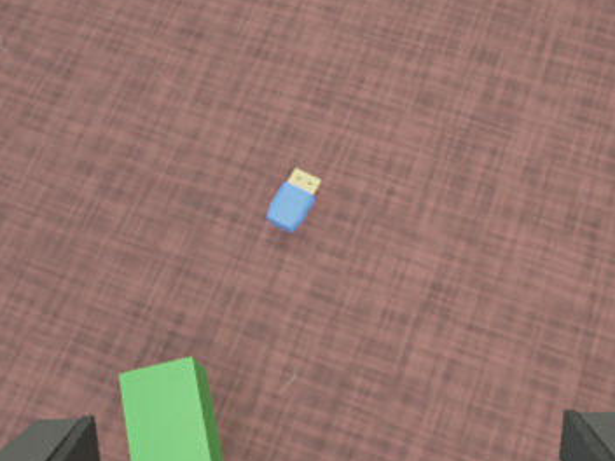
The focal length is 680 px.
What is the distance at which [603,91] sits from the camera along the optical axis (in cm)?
35.2

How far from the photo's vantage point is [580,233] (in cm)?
32.3

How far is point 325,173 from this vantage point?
346mm

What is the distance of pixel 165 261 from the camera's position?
13.18 inches

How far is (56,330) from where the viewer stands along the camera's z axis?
0.325 m

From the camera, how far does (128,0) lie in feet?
1.303

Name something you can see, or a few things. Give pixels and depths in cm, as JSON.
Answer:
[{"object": "plug", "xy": [294, 201], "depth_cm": 33.1}, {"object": "block", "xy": [175, 454], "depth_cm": 27.1}]

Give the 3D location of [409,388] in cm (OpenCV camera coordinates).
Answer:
(4.6, 7.1, 30.0)

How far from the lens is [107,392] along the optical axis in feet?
1.022

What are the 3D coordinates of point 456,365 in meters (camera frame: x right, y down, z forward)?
(0.068, 0.061, 0.303)

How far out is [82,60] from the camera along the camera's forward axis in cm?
38.4
